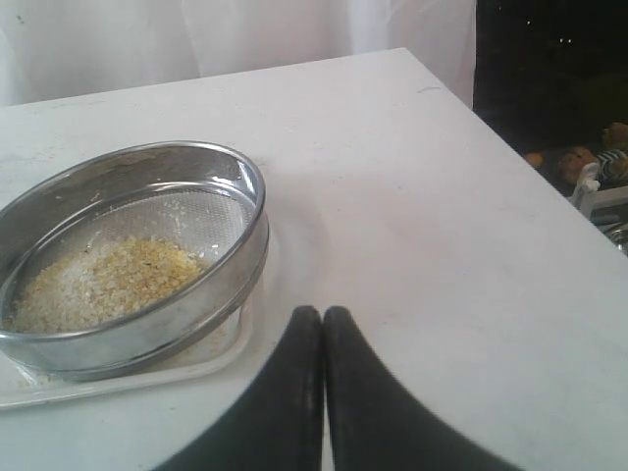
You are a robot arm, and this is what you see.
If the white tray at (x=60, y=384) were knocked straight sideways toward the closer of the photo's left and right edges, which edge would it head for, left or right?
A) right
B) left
B
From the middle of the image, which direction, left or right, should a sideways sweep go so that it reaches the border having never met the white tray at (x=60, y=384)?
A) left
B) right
B
